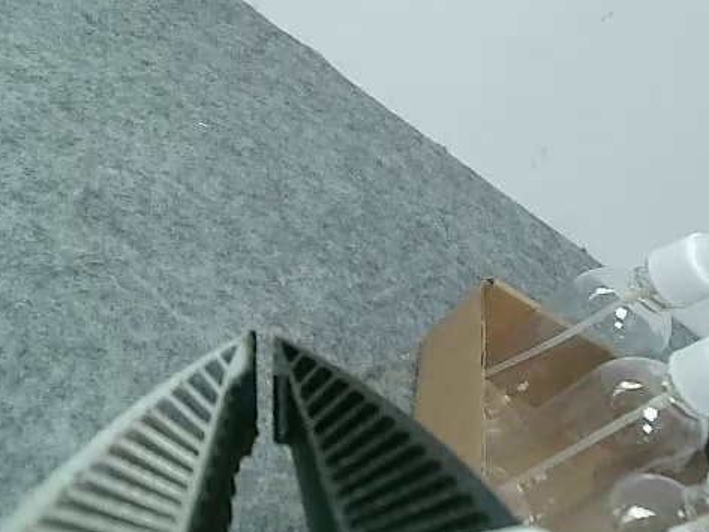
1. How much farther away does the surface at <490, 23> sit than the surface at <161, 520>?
The gap is 40.9 cm.
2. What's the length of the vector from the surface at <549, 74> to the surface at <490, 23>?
Looks like 5.8 cm.
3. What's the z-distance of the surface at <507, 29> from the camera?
Estimated at 49.6 cm.
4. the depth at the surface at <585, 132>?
About 52.7 cm from the camera.
